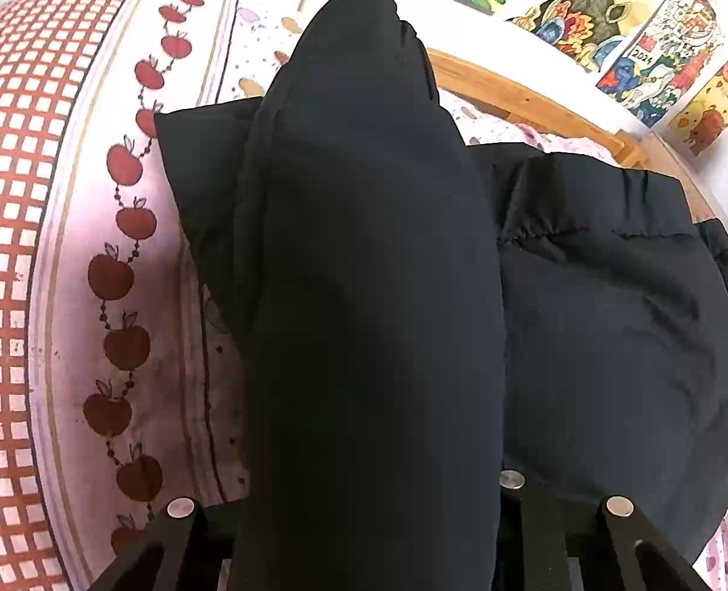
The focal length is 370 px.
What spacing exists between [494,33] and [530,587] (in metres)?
0.662

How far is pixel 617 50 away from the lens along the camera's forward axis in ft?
1.516

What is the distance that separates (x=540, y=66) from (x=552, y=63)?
0.086 ft

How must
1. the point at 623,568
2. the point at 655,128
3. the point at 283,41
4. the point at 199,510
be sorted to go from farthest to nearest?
the point at 655,128 > the point at 283,41 > the point at 199,510 > the point at 623,568

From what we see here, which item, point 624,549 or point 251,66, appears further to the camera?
point 251,66

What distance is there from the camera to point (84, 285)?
100 millimetres

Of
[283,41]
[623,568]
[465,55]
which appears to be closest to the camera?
[623,568]

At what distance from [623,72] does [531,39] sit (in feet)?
0.813

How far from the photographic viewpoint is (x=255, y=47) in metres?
0.173

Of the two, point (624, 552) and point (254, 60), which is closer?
point (624, 552)

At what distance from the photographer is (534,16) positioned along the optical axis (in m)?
0.428

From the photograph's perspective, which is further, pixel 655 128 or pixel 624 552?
pixel 655 128

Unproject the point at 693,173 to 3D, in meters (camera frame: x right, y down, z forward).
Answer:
(0.798, -0.325, 0.594)

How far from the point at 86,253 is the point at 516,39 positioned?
657 mm

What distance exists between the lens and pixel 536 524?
5.6 centimetres

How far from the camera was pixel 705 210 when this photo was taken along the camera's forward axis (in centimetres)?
49.7

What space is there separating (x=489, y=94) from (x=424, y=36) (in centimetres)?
14.3

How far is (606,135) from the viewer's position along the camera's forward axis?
588 mm

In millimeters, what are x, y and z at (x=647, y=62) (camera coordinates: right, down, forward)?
(569, -508, 472)

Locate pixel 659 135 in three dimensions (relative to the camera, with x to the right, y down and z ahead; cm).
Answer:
(75.0, -43.9, 65.4)

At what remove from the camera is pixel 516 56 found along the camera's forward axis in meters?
0.500

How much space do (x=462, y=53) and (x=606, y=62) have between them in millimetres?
313

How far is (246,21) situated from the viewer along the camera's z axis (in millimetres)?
169
